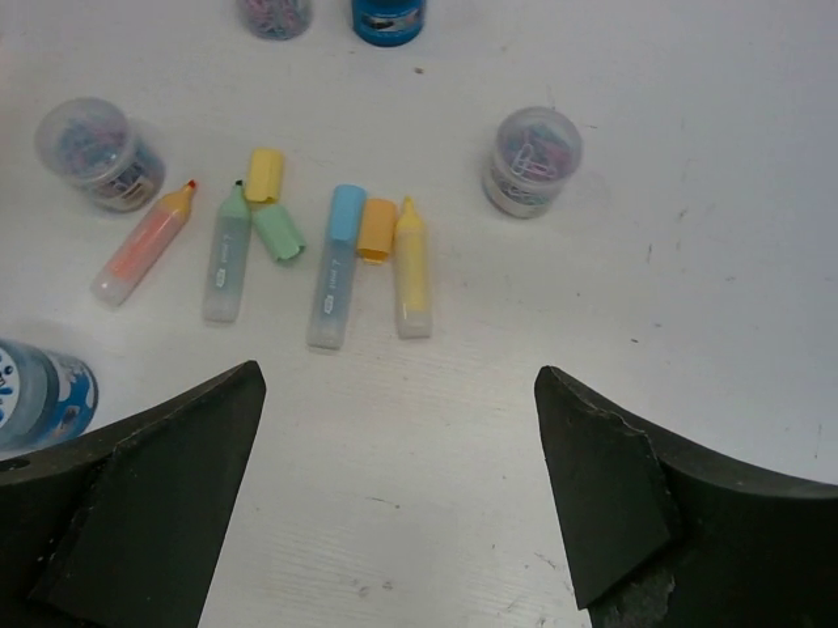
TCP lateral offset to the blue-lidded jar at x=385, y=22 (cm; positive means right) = -2
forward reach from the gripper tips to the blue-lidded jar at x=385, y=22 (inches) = 13
